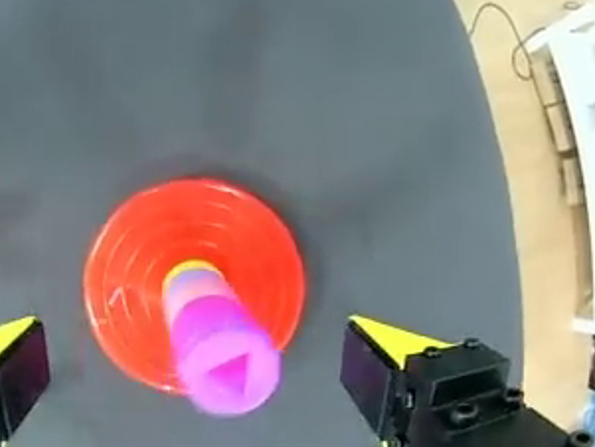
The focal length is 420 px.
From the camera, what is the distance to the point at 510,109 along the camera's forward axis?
1.262 meters

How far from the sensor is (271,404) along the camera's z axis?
13.18 inches

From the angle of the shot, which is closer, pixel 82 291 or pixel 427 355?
pixel 427 355

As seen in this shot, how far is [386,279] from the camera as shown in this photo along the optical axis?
1.183 ft

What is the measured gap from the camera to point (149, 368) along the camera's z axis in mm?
288

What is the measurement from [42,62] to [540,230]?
147.4 cm

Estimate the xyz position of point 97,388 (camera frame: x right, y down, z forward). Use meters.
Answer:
(-0.157, 0.142, 0.299)

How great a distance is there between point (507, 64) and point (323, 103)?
4.126 feet

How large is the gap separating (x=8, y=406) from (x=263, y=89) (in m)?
0.308

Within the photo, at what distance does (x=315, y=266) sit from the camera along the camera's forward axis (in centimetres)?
34.5

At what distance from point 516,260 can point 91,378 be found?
0.419 metres

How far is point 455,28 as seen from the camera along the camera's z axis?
38.7 centimetres

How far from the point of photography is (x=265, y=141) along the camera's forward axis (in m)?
0.336

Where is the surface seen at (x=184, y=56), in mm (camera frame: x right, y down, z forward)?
(-91, -140, 321)

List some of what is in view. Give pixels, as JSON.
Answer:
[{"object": "purple cylinder", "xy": [228, 362]}]

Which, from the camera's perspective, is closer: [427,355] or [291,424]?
[427,355]

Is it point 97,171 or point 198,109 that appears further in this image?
point 198,109

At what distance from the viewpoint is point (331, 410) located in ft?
1.142
